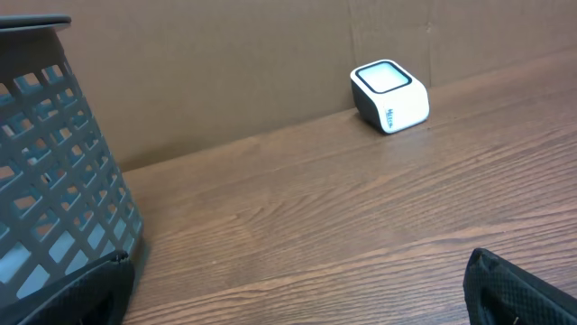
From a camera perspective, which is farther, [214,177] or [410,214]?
[214,177]

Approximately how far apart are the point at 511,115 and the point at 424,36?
0.724ft

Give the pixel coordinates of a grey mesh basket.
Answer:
[54, 171]

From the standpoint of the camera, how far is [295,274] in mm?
298

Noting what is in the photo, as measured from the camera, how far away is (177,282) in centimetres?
33.1

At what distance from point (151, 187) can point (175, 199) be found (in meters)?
0.09

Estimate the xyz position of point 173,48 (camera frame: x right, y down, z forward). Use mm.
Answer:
(-221, -219, 552)

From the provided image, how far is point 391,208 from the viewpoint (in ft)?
1.12

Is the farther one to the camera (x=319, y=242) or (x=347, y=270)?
(x=319, y=242)

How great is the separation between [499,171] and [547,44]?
0.43 metres

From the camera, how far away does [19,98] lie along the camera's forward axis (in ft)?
0.73

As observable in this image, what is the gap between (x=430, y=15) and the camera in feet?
1.77

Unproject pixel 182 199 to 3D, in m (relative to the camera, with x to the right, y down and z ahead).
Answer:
(-0.178, 0.060, 0.483)

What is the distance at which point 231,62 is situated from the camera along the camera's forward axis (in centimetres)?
56.9

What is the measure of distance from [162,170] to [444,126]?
0.53 m

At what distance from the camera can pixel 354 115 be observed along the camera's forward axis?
58.4 centimetres

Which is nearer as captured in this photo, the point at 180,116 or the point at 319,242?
the point at 319,242

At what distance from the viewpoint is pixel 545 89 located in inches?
18.65
